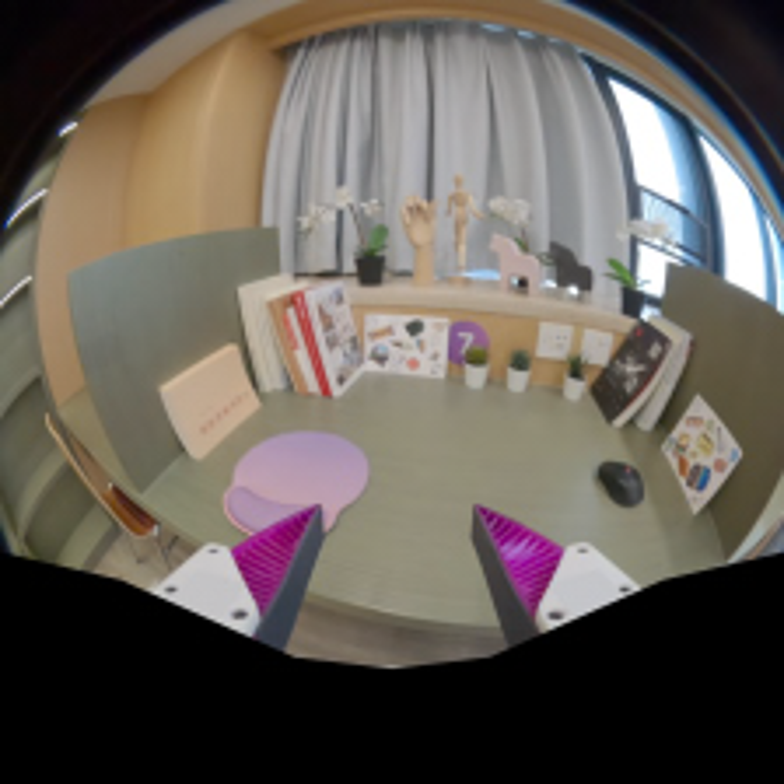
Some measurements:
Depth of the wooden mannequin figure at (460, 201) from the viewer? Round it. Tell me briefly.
Looks like 72 cm.
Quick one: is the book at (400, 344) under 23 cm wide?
Yep.
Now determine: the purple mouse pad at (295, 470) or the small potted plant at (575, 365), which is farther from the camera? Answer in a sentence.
The small potted plant is the farther one.
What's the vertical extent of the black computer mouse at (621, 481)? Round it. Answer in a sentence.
It's 4 cm tall.
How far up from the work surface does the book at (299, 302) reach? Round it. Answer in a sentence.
Its top is 23 cm up.
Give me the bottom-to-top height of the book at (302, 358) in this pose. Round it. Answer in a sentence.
I'd say 18 cm.
